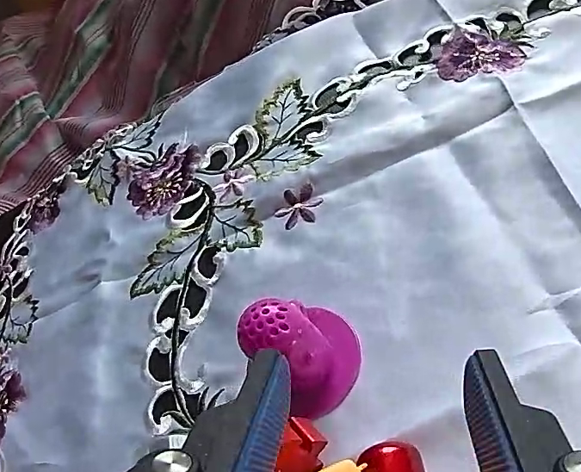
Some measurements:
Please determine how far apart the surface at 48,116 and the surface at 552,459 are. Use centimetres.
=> Around 66.9 cm
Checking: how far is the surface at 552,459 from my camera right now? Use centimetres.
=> Around 7.5 cm
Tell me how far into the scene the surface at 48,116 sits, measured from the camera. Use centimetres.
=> Around 61.2 cm
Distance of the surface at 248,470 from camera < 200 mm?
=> Yes
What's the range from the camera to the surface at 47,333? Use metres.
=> Around 0.332 m
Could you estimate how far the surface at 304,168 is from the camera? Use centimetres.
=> Around 31.4 cm
